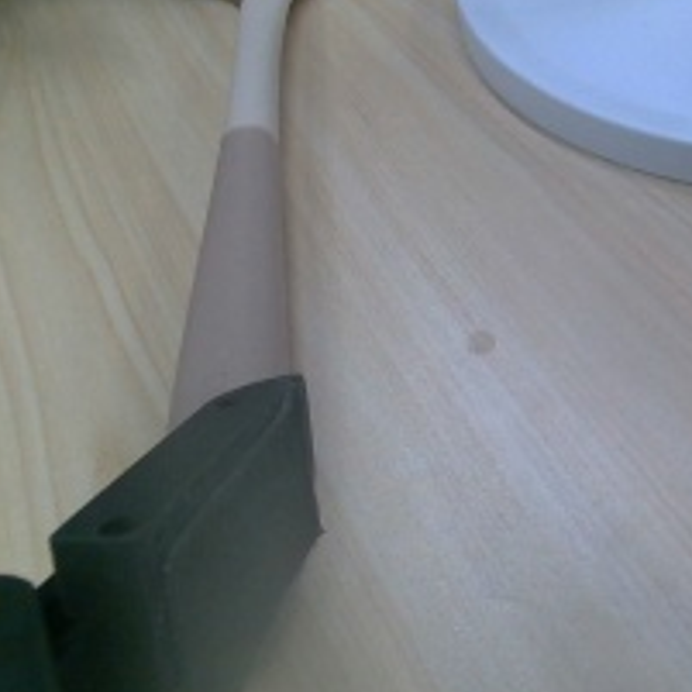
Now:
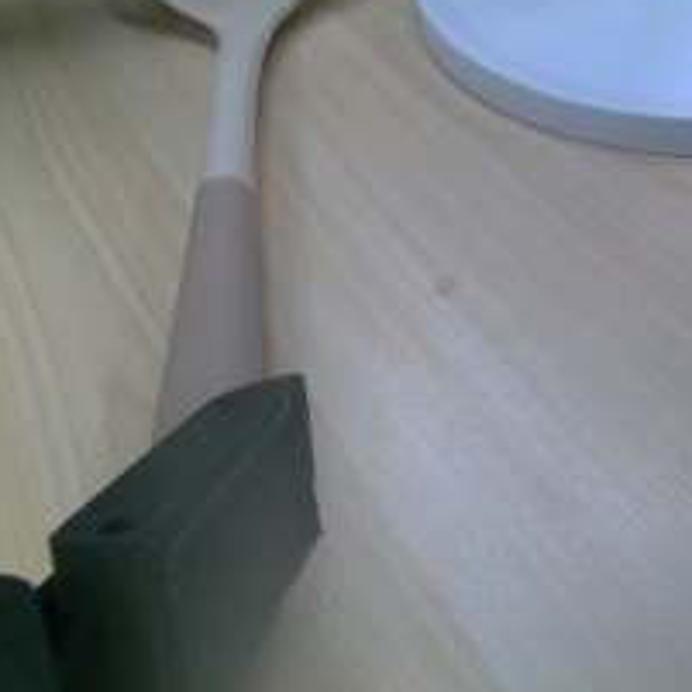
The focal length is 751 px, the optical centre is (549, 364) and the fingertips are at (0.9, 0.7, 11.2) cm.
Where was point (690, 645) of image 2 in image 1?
out of view
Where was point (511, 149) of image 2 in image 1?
[559, 180]
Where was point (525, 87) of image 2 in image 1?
[579, 110]
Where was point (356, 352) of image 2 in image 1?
[376, 418]
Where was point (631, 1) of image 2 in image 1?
out of view
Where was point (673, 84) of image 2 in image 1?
out of view
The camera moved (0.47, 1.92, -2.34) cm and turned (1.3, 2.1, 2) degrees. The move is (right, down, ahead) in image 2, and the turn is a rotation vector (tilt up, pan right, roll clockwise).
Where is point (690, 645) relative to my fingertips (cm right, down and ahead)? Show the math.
In image 1: out of view, so can't triangulate
Depth by eye ≈ 13.4 cm
Right of the camera = (x - centre x) * depth / focal length = (690 - 549) * 13.4 / 751 = 2.5 cm
Down from the camera = (y - centre y) * depth / focal length = (645 - 364) * 13.4 / 751 = 5.0 cm
Offset = (right, down, depth) - fingertips = (2.5, 5.0, 13.4) - (0.9, 0.7, 11.2) = (1.6, 4.3, 2.2) cm
If I closed now, would that point be between the fingertips? no
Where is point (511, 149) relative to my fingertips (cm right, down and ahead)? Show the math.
In image 1: (559, 180)
Lens distortion: small
Corrected for the turn = (559, 180) rotated by (-1.3, -2.1, -2) degrees = (525, 198)
Disparity in y = 198 - 149 = 49 px
Pixels from centre = 198 - 364 = -166 px
Depth = (focal length * move down - pixels from centre * move ahead) / disparity = (751 * 1.92 - (-166) * (-2.34)) / 49 = (1441.92 - 388.44) / 49 = 1053.48 / 49 = 21.5 cm
Right of the camera = (x - centre x) * depth / focal length = (511 - 549) * 21.5 / 751 = -1.1 cm
Down from the camera = (y - centre y) * depth / focal length = (149 - 364) * 21.5 / 751 = -6.2 cm
Offset = (right, down, depth) - fingertips = (-1.1, -6.2, 21.5) - (0.9, 0.7, 11.2) = (-2.0, -6.9, 10.3) cm
If I closed now, would that point be between the fingertips? no
